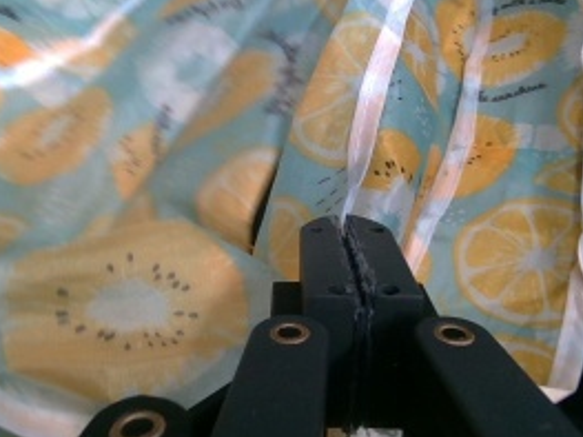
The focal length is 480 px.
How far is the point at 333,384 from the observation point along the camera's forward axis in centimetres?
8.0

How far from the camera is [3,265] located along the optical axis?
0.525 ft

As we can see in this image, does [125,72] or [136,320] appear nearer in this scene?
[136,320]

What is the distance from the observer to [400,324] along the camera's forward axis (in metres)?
0.078

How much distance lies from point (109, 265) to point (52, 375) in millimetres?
39

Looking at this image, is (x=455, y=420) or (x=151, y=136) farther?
(x=151, y=136)

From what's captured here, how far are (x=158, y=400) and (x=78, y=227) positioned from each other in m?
0.129

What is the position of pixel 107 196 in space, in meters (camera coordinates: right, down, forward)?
(-0.069, -0.008, 0.183)

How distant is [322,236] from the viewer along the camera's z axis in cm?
10.1

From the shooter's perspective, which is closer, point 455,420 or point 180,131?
point 455,420

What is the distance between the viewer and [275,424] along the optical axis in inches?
2.11

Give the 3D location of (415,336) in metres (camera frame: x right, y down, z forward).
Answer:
(0.018, 0.017, 0.071)

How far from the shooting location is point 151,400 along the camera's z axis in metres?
0.061

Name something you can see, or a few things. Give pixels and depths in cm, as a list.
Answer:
- cloth (162,183): 18.6 cm

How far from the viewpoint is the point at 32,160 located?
0.182 metres

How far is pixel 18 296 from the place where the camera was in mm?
153

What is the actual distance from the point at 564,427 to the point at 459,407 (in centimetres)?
1.1
